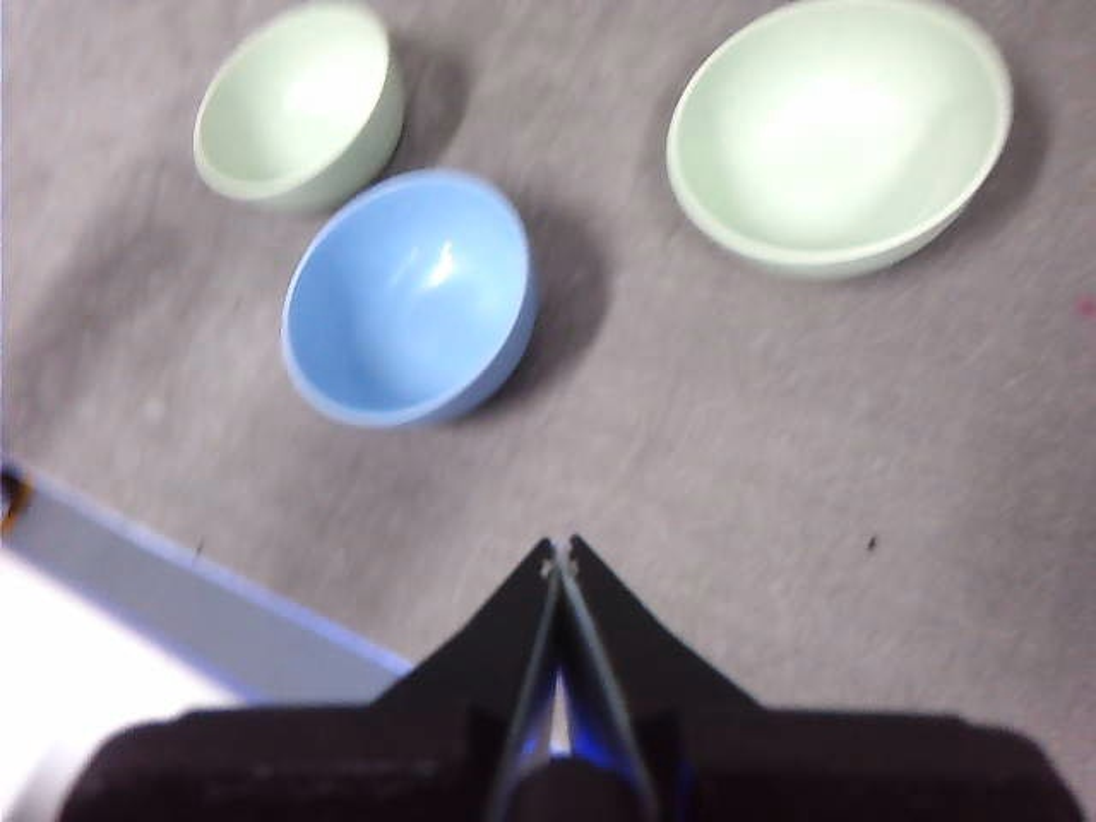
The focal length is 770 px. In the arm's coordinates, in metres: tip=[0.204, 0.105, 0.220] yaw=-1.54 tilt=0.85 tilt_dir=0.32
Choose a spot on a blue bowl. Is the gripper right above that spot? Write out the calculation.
Blue bowl: at (408, 315)
Going straight down, the gripper lands at: (717, 678)
Offset right in the picture ~ -0.159 m
Offset up in the picture ~ 0.199 m
Picture right, in the arm's axes = (cos(yaw), sin(yaw)) = (cos(-1.54), sin(-1.54)) = (0.031, -1.000)
Picture up, in the arm's axes = (-sin(yaw), cos(yaw)) = (1.000, 0.031)
Move = offset right * picture right + offset up * picture up = -0.159 * (0.031, -1.000) + 0.199 * (1.000, 0.031) = (0.194, 0.165) m
Goal = tip + move = (0.204, 0.105) + (0.194, 0.165) = (0.398, 0.270) m
Distance to move = sqrt(0.194**2 + 0.165**2) = 0.255 m
Lined up (within 0.02 m)? 0.255 >= 0.02, so no
